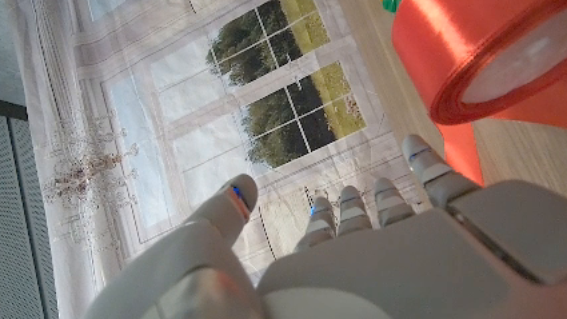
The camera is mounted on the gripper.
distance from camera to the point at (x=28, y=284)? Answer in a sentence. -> It's about 1245 mm away.
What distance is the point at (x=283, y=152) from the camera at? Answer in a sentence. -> I'd estimate 633 mm.
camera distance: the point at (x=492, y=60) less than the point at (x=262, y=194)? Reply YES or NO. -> YES
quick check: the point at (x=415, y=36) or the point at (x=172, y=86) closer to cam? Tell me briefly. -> The point at (x=415, y=36).
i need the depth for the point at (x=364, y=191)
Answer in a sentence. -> It's about 589 mm away.
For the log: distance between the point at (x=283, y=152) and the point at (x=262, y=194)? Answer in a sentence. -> The distance is about 92 mm.
